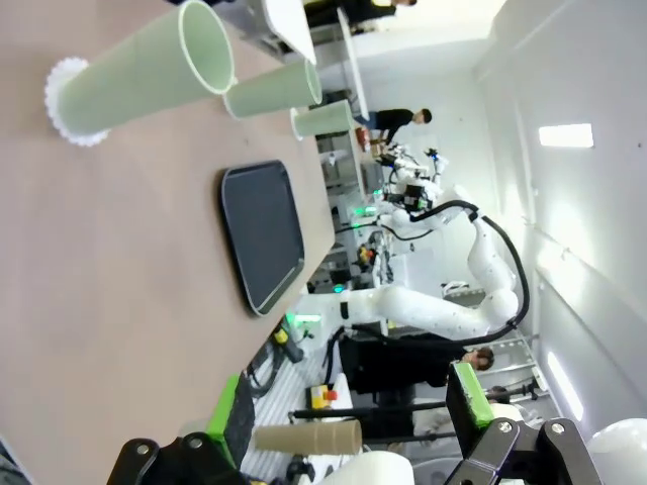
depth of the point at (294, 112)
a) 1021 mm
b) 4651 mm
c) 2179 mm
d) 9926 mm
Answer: a) 1021 mm
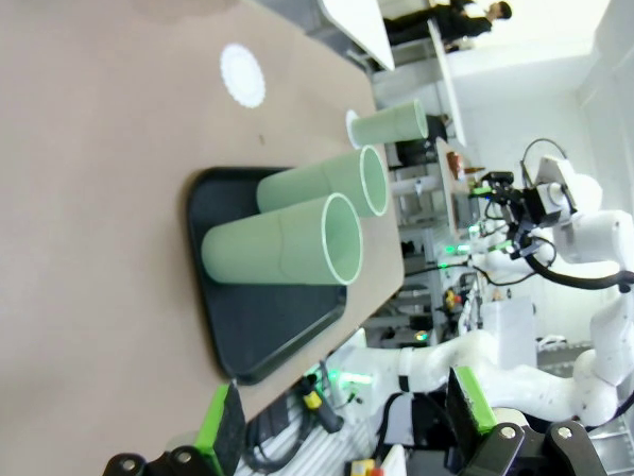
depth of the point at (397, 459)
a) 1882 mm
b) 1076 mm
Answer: b) 1076 mm
